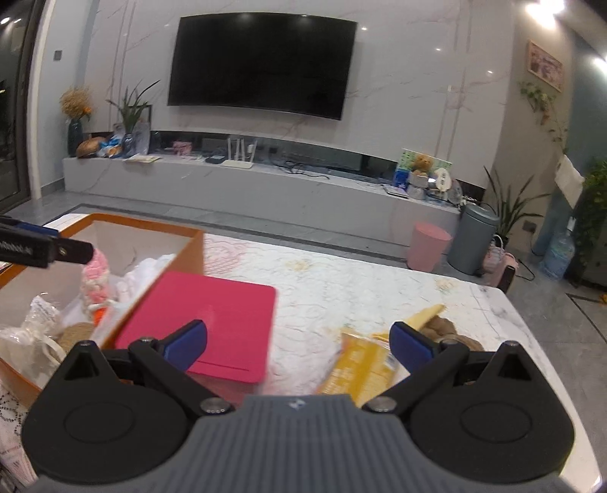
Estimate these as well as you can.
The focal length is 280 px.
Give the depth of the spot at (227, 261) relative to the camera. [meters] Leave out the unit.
0.519
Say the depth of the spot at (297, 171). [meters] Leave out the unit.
1.748
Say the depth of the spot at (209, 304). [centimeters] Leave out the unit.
23.4
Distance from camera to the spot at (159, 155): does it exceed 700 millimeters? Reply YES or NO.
YES.
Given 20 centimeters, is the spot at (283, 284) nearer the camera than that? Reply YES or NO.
NO.
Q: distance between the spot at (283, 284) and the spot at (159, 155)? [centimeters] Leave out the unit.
182.8
